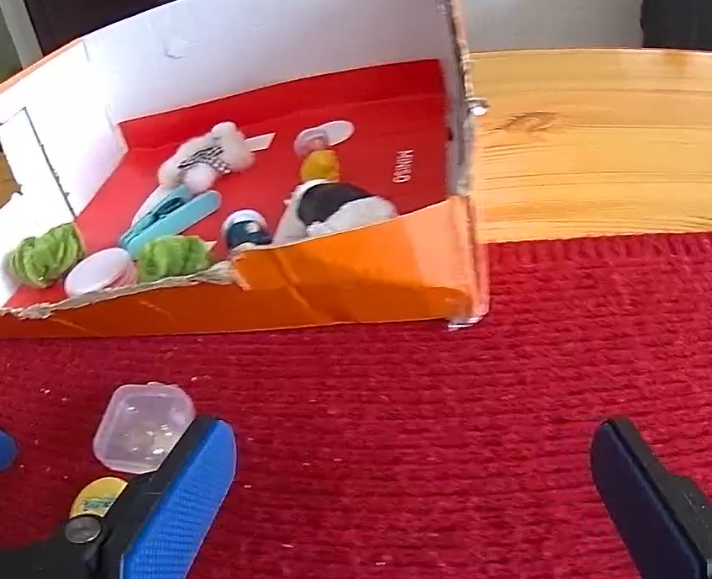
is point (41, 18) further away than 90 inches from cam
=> no
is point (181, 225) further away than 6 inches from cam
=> yes
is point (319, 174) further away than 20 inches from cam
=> no
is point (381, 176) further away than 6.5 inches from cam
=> yes
